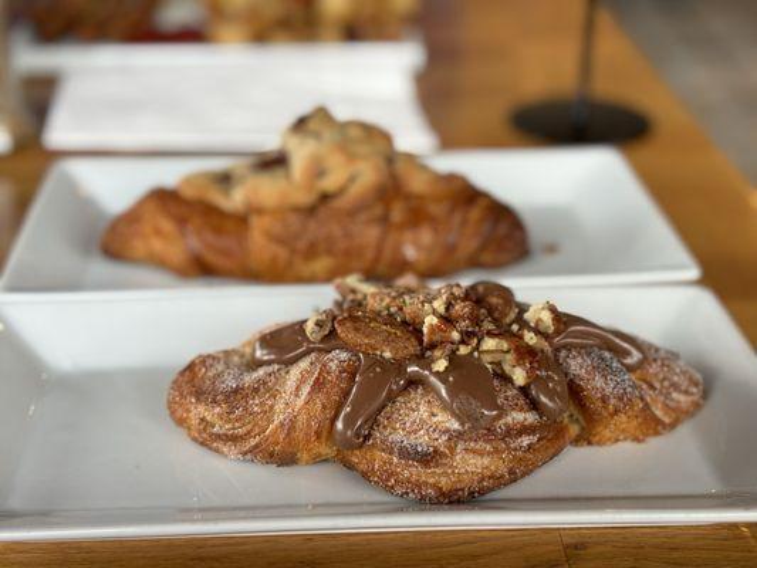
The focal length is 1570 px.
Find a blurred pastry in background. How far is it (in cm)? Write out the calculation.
Position in the image: (318, 213)
Edge pixels: (114, 219), (512, 210)
Span in the image = √((512 − 114)² + (219 − 210)²) = 398 px
Actual span ≈ 15.7 cm
Distance from the camera = focal length × actual span ÷ span in the image = 1570 × 15.7 ÷ 398 = 61.9 cm
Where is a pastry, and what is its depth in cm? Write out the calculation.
Position in the image: (432, 388)
Edge pixels: (168, 396), (700, 384)
Span in the image = √((700 − 168)² + (396 − 384)²) = 532 px
Actual span ≈ 16.4 cm
Distance from the camera = focal length × actual span ÷ span in the image = 1570 × 16.4 ÷ 532 = 48.4 cm
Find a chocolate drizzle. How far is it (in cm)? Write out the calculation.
Position in the image: (450, 377)
Edge pixels: (254, 365), (644, 357)
Span in the image = √((644 − 254)² + (365 − 357)²) = 390 px
Actual span ≈ 11.8 cm
Distance from the camera = focal length × actual span ÷ span in the image = 1570 × 11.8 ÷ 390 = 47.5 cm
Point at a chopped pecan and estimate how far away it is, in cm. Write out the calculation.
Position in the image: (496, 301)
Edge pixels: (472, 284), (514, 317)
Span in the image = √((514 − 472)² + (317 − 284)²) = 53 px
Actual span ≈ 1.7 cm
Distance from the camera = focal length × actual span ÷ span in the image = 1570 × 1.7 ÷ 53 = 50.4 cm
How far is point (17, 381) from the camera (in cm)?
52.8
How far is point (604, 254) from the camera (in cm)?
63.7
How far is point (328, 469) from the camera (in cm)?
49.0
